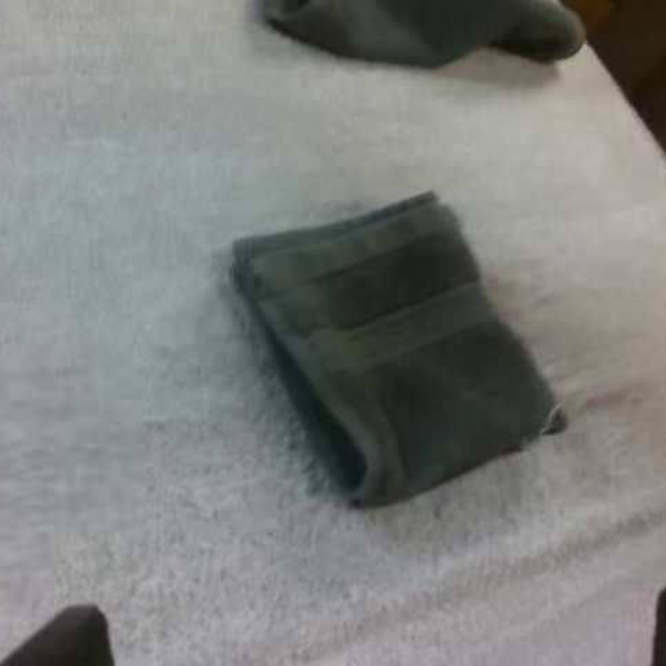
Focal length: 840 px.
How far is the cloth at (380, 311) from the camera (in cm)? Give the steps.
True size ≈ 12.5 cm
Opposite edges: (338, 223), (459, 473)
Size in pixels = √((459 − 338)² + (473 − 223)²) = 278 px
Depth = focal length × true size ÷ size in pixels = 840 × 12.5 ÷ 278 = 37.8 cm
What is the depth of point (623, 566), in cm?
39.2
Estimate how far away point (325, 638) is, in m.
0.305
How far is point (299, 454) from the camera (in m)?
0.332
